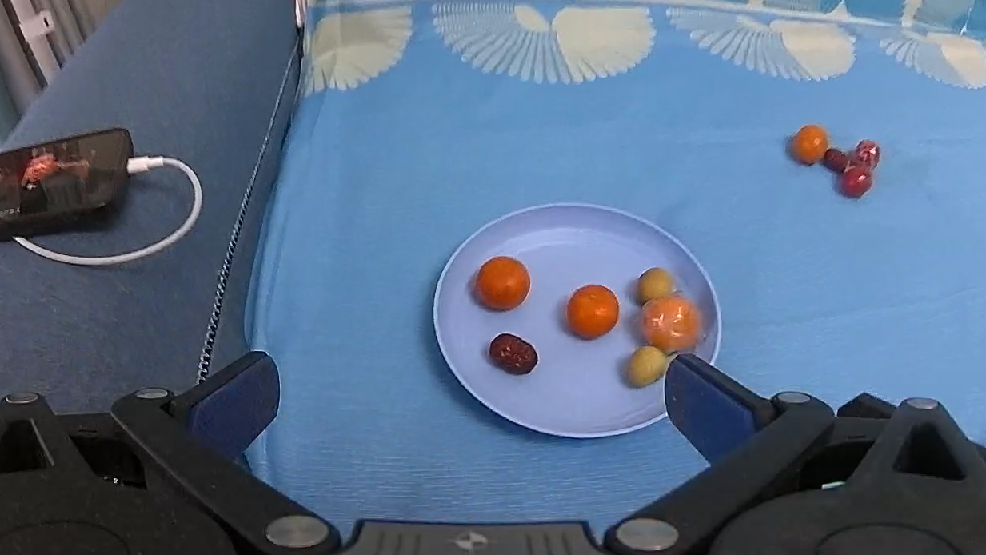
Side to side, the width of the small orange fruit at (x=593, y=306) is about 3.7 cm.
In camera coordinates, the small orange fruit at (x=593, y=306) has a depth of 39.8 cm.
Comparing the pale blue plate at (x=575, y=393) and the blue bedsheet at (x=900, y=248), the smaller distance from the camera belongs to the pale blue plate.
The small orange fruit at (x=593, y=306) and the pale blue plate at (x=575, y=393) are 6.1 cm apart.
